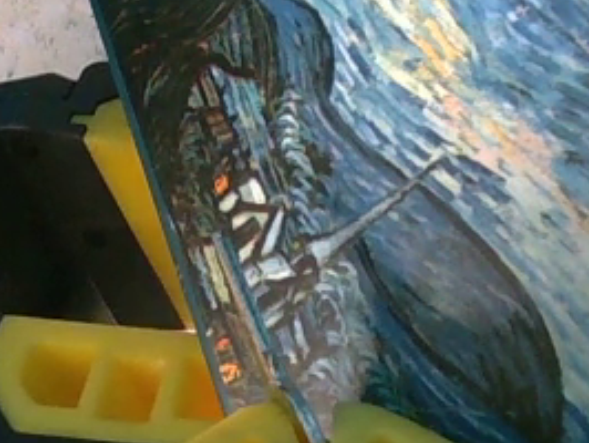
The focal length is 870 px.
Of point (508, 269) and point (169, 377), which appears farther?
point (169, 377)

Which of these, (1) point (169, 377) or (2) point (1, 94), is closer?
(1) point (169, 377)

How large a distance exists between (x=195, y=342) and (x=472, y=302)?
5.5 cm

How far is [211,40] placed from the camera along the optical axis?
120mm

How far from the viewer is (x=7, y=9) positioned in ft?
0.986

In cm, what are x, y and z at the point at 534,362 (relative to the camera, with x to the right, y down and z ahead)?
(2.4, 1.4, 8.7)

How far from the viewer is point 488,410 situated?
0.091 metres

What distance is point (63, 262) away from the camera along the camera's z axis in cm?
19.0

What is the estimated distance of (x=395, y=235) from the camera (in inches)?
3.88

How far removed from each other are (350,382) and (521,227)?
0.094 ft

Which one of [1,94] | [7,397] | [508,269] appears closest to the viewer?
[508,269]

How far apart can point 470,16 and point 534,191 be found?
0.020 metres

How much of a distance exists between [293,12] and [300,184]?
23 mm

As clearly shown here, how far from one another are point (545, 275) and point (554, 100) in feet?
0.057

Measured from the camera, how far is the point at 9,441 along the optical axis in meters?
0.120

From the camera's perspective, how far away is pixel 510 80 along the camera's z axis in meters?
0.088

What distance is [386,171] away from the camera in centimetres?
9.9

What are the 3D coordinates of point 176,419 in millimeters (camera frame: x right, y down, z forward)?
(-17, 28, 126)

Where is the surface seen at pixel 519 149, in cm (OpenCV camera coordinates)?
(2.3, -0.7, 8.8)

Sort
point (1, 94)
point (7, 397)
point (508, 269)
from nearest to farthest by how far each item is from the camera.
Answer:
1. point (508, 269)
2. point (7, 397)
3. point (1, 94)

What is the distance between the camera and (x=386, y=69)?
0.100m
